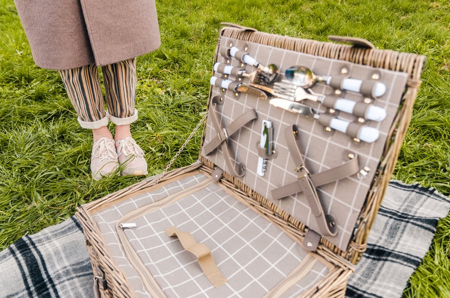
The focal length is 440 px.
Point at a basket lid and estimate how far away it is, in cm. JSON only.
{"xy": [310, 129], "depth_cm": 79.9}
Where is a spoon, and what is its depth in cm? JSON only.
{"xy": [344, 83], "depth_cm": 71.9}
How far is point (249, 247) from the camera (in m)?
0.873
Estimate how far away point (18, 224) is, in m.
1.087
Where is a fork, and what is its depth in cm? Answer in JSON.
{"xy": [330, 101], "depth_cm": 74.0}
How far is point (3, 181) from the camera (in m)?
1.207
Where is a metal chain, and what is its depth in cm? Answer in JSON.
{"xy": [180, 150], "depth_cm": 109.9}
